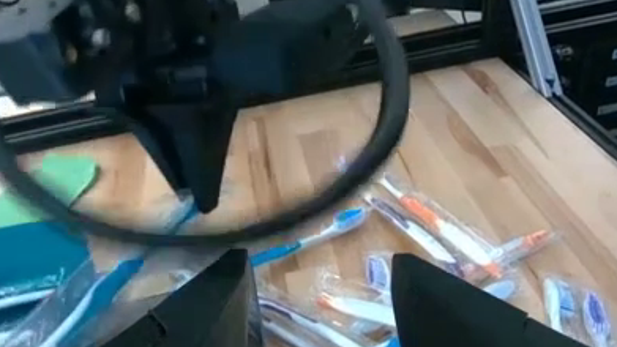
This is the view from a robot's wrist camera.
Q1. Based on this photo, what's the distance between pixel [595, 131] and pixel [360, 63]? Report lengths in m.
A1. ~0.273 metres.

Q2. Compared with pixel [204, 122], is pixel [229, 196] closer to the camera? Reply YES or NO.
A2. NO.

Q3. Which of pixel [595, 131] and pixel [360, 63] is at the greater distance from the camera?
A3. Pixel [360, 63].

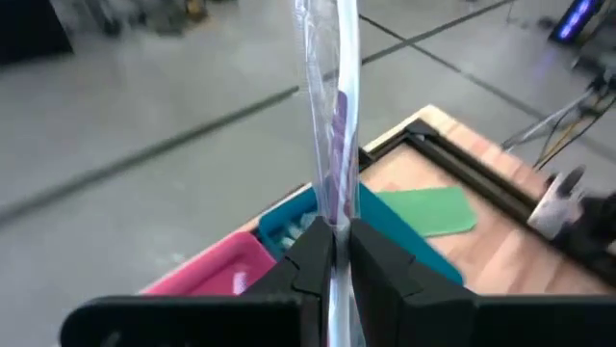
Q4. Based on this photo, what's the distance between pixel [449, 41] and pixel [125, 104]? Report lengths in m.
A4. ~2.864 metres.

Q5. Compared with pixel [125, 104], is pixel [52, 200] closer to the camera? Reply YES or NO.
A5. YES.

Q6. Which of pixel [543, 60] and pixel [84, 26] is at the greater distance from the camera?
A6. Pixel [543, 60].

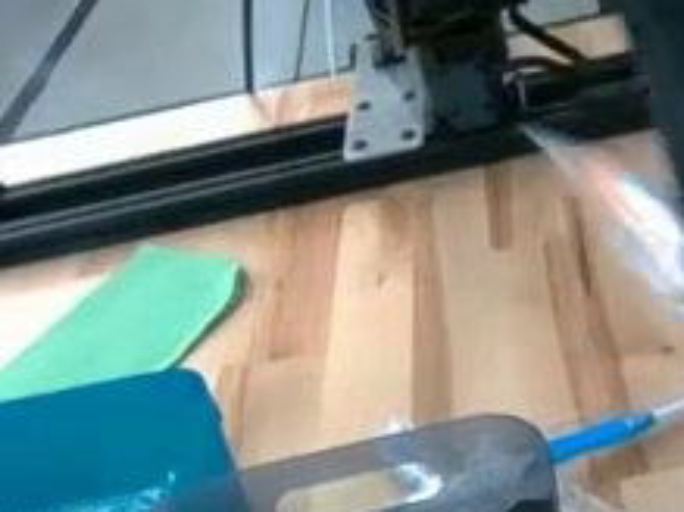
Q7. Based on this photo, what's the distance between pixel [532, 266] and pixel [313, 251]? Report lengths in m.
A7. ~0.139 metres.

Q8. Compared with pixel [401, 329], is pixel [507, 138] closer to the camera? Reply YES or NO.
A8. NO.

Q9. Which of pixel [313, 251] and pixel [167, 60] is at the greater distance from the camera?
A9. Pixel [167, 60].

